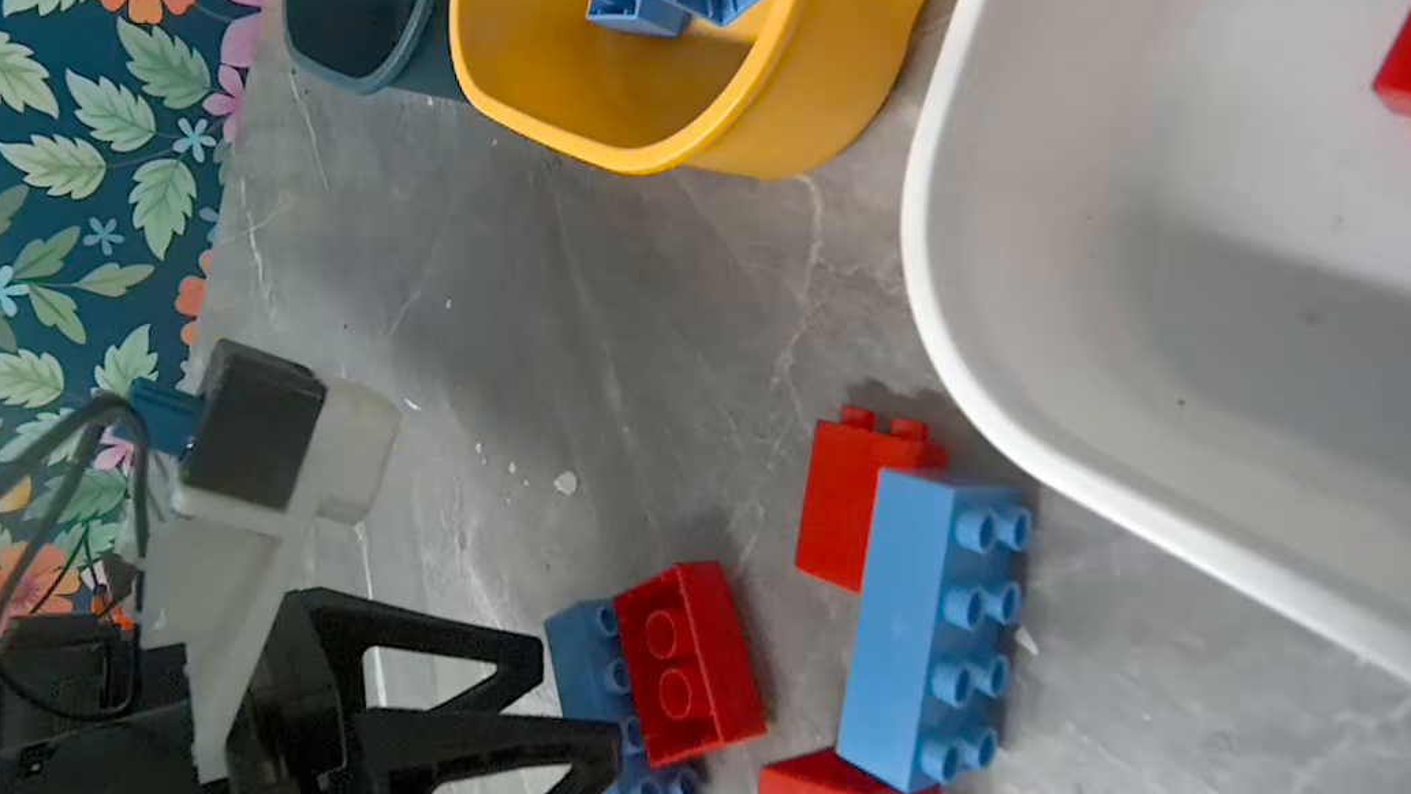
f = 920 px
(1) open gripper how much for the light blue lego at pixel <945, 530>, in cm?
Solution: Just about 3.2 cm.
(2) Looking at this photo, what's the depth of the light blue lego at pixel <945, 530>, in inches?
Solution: 7.9 in from the camera.
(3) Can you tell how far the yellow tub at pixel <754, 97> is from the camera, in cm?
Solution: It's about 22.0 cm away.
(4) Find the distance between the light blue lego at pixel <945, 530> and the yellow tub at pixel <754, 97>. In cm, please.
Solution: My estimate is 10.2 cm.
